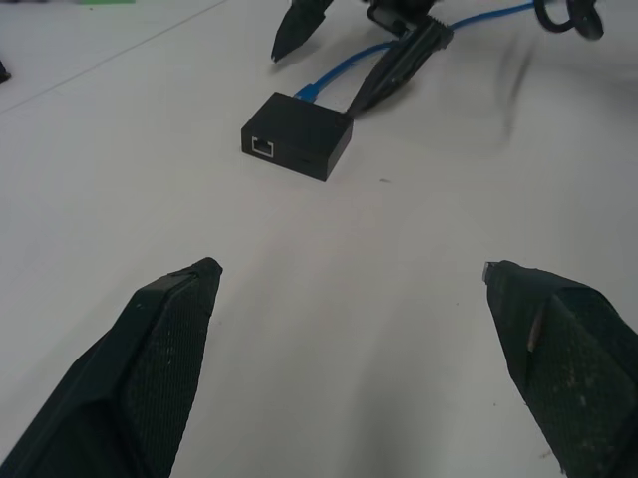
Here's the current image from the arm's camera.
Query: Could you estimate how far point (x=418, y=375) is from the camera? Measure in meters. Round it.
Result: 0.16 meters
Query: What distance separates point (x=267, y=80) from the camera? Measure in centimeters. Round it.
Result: 29 centimeters
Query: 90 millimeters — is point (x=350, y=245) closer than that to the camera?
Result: no
